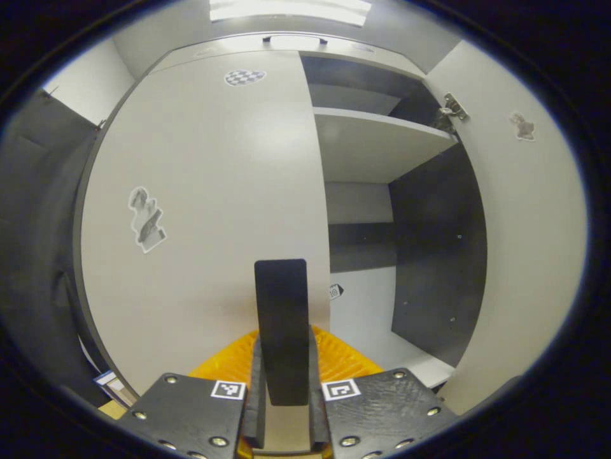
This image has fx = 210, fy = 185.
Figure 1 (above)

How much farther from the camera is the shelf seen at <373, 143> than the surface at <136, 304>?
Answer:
0.155 m
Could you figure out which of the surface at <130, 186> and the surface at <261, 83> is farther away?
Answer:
The surface at <261, 83>
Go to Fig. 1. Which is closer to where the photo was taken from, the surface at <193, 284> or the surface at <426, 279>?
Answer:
The surface at <193, 284>
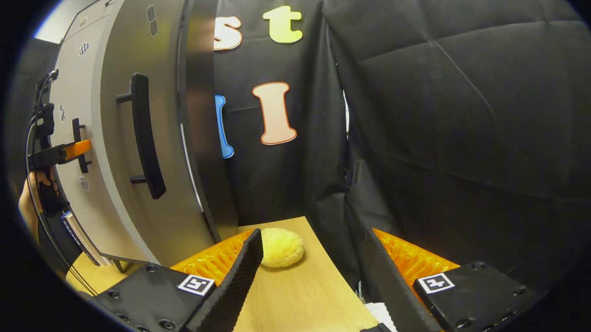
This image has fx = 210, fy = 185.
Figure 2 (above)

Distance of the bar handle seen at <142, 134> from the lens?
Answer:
0.167 m
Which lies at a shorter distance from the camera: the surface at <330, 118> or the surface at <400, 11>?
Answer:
The surface at <400, 11>
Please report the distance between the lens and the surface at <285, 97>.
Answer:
0.946 m
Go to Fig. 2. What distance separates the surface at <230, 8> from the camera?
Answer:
0.775 m
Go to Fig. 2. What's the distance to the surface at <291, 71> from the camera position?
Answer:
0.921 m
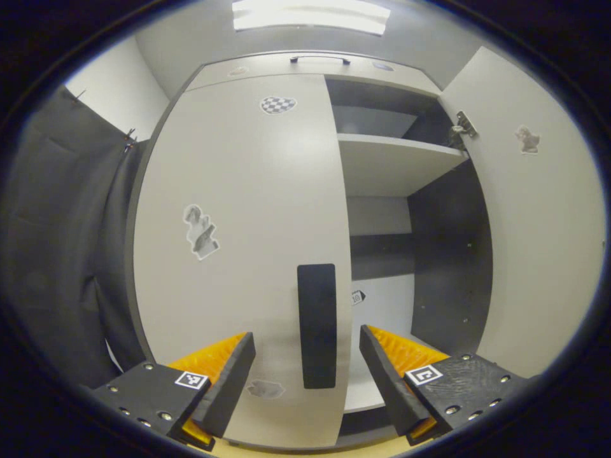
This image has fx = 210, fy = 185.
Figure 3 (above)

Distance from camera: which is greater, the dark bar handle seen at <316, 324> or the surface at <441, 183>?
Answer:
The surface at <441, 183>
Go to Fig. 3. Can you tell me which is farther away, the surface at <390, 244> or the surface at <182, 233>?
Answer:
The surface at <390, 244>
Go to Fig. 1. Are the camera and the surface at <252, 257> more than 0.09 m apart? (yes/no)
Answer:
Yes
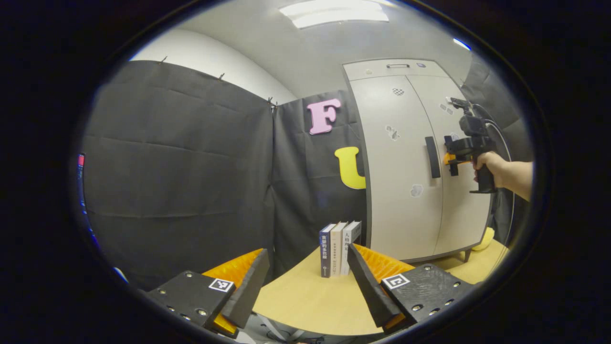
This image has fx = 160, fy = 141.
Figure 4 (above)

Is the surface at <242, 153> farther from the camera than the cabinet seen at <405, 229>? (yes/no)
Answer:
Yes
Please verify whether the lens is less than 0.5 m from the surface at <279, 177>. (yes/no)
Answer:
No
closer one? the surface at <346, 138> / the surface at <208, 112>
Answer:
The surface at <208, 112>
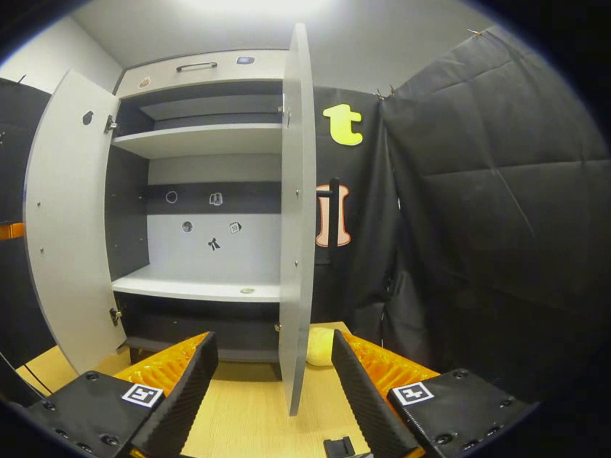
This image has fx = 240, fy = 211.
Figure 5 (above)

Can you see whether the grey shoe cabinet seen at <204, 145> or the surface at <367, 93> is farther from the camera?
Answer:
The surface at <367, 93>
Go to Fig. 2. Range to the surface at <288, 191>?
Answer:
1.058 m
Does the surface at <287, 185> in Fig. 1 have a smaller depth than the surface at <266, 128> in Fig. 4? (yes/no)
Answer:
Yes
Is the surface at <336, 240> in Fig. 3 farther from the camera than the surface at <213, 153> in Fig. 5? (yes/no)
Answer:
No
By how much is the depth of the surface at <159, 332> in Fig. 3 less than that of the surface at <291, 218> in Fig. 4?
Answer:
1.025 m
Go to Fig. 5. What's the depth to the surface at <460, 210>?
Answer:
0.681 m
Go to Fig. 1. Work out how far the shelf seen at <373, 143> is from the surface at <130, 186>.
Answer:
0.327 m
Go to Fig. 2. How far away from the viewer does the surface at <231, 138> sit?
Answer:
0.935 m
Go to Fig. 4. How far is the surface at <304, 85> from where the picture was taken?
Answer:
2.450 m
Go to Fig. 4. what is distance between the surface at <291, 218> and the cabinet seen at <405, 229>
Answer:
0.927 m
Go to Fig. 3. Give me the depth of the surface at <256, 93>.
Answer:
0.240 m
